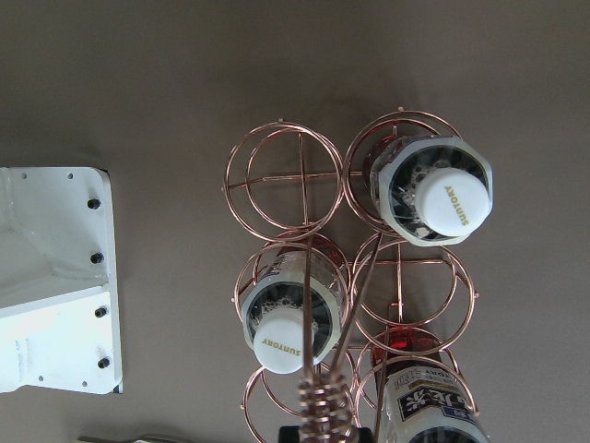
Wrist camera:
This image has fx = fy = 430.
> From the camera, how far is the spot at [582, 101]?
36.9cm
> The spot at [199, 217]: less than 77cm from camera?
yes
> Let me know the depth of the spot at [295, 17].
41.0cm
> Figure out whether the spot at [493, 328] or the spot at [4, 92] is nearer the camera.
the spot at [493, 328]
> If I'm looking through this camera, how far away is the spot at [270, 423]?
46.8cm
